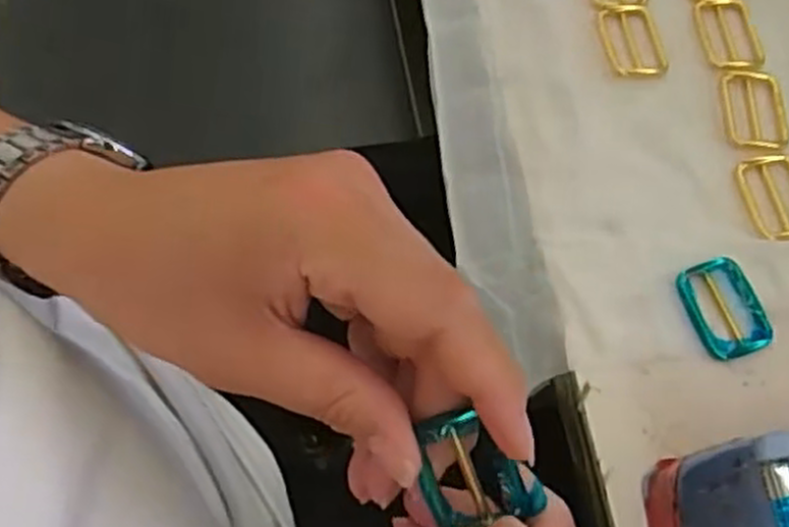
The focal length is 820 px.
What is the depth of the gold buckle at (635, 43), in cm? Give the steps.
Endpoints: (619, 8), (641, 79)
True size ≈ 3.8 cm
Size in the image = √((641 - 619)² + (79 - 8)²) = 74 px
Distance from the camera = focal length · true size / size in the image = 820 · 3.8 / 74 = 42.1 cm
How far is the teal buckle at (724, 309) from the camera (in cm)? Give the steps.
Endpoints: (700, 262), (747, 356)
True size ≈ 4.7 cm
Size in the image = √((747 - 700)² + (356 - 262)²) = 105 px
Distance from the camera = focal length · true size / size in the image = 820 · 4.7 / 105 = 36.7 cm
